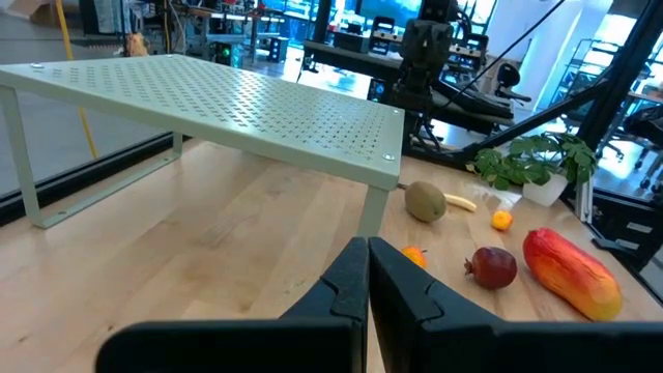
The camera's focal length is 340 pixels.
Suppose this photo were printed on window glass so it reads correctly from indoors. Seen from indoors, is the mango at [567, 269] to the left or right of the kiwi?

right

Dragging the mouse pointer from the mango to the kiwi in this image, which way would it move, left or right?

left

